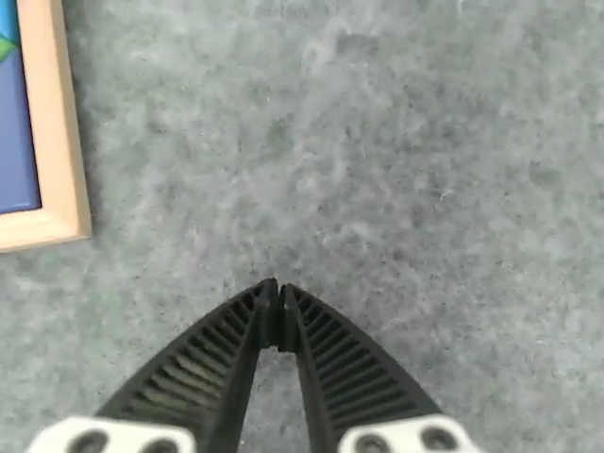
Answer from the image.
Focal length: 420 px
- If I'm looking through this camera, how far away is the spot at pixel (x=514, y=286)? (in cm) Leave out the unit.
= 14.6
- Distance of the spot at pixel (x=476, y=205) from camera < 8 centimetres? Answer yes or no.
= no
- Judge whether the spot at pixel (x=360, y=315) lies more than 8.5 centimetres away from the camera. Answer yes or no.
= yes
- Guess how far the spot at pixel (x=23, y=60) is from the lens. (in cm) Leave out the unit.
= 13.0
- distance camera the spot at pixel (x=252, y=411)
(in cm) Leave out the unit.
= 13.4
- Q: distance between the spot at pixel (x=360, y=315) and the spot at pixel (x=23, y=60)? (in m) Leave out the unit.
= 0.132
